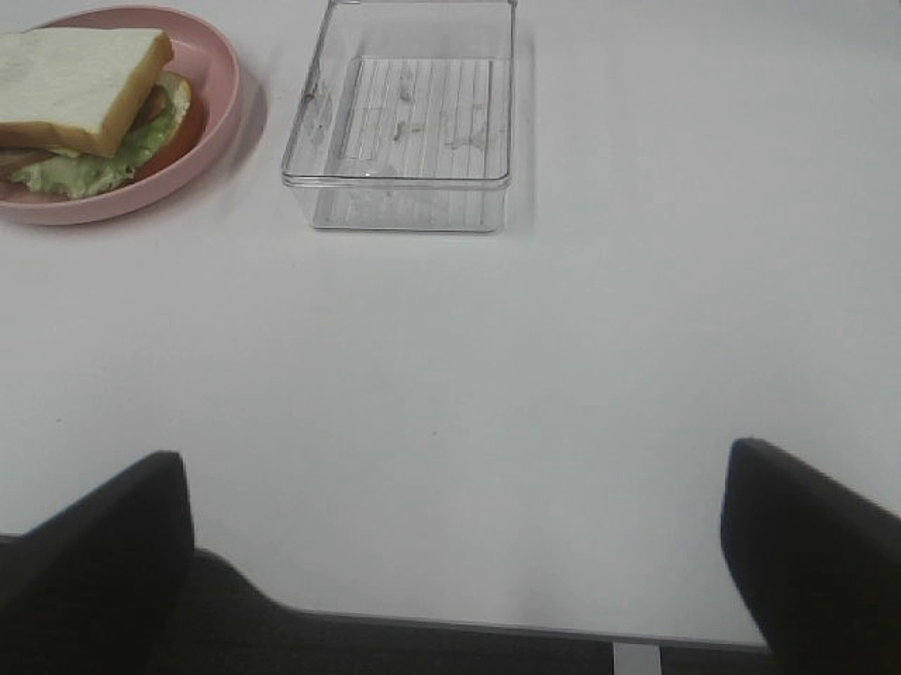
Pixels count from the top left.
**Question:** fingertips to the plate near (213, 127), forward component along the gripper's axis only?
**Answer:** about 39.8 centimeters

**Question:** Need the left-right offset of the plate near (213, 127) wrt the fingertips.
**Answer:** 15.4 centimeters left

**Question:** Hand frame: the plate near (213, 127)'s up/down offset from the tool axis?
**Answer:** 1.7 centimeters up

